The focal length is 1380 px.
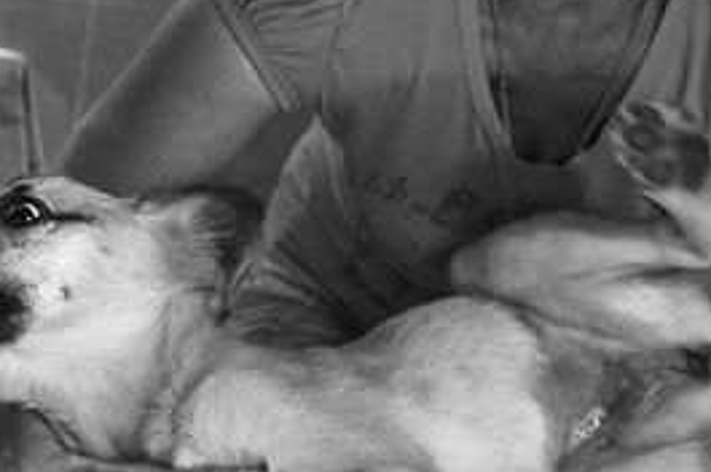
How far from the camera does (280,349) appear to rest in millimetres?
1270

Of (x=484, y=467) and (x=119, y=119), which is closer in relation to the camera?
(x=484, y=467)

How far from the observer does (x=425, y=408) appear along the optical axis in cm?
120

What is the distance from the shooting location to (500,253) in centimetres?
139

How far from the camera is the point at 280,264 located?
170 cm

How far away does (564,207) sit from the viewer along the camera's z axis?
4.95ft

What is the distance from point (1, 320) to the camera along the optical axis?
1208mm

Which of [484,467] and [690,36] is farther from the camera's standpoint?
[690,36]

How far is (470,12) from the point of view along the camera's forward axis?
1461 mm

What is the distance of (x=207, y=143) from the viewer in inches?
57.8

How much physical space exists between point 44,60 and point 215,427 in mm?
2707

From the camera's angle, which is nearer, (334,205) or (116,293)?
(116,293)

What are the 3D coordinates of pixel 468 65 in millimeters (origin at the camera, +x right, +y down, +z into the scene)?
(116, -176, 1460)

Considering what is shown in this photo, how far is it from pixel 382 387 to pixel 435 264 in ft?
1.28

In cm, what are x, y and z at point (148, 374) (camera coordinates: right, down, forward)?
(-19, 13, 126)

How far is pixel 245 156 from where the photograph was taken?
4075 mm

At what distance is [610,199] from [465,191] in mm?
153

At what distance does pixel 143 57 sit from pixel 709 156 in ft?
1.95

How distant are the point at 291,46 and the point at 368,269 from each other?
324 mm

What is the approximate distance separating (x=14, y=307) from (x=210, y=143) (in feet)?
1.10

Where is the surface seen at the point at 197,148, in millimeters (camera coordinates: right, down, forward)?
(-168, -92, 1462)
